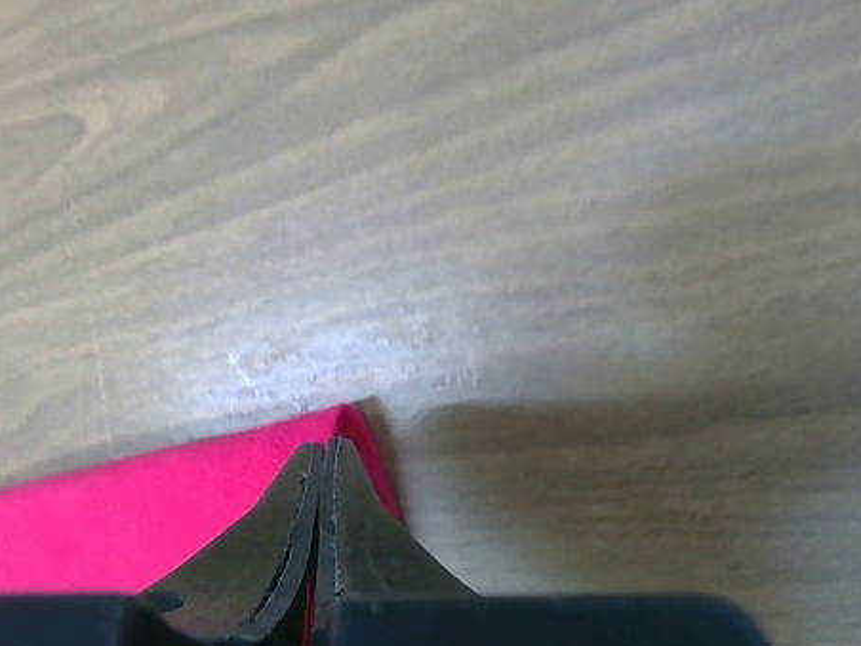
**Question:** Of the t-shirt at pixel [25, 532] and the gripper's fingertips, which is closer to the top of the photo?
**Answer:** the gripper's fingertips

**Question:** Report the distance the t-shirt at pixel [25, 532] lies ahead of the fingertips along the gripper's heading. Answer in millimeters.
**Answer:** 21 millimeters

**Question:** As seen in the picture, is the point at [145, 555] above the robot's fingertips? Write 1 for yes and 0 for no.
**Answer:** 0

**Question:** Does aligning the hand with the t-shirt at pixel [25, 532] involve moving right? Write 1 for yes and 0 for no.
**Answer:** 0

